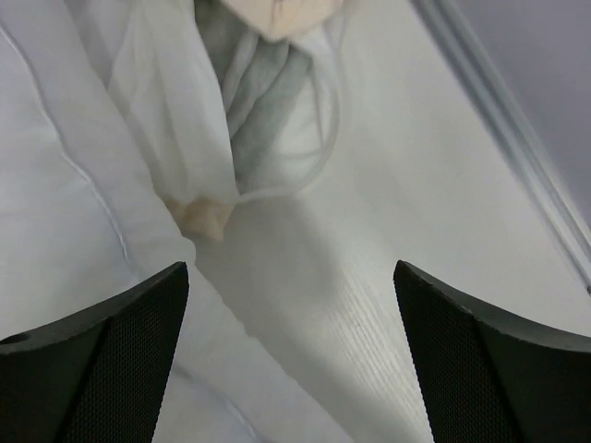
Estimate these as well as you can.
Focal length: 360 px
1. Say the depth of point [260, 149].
I'd say 35.5 centimetres.
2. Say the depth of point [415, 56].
I'd say 36.7 centimetres.
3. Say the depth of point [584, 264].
I'd say 35.2 centimetres.
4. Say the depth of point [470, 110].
I'd say 36.0 centimetres.
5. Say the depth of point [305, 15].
I'd say 32.1 centimetres.
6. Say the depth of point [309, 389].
I'd say 33.5 centimetres.
